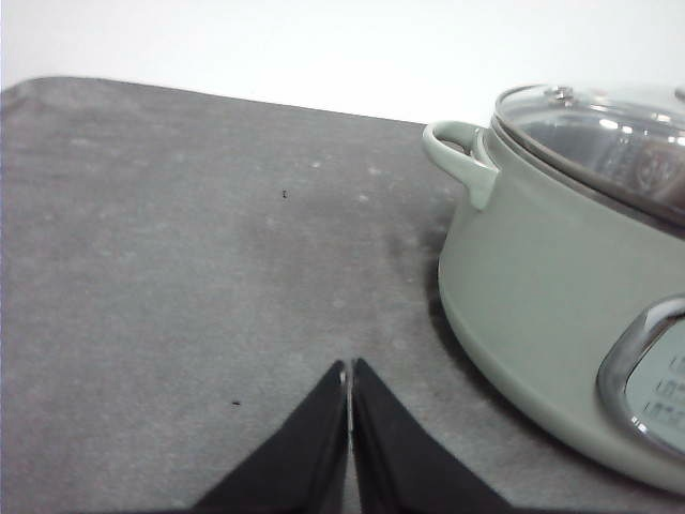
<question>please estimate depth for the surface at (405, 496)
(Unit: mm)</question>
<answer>71</answer>
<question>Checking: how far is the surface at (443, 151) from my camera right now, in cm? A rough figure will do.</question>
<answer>27</answer>
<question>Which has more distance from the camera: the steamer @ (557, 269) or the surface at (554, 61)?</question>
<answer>surface at (554, 61)</answer>
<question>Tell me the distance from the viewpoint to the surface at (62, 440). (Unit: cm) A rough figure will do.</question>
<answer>22</answer>
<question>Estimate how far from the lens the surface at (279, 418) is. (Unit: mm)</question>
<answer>253</answer>
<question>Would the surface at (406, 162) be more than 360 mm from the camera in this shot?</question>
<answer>Yes.</answer>
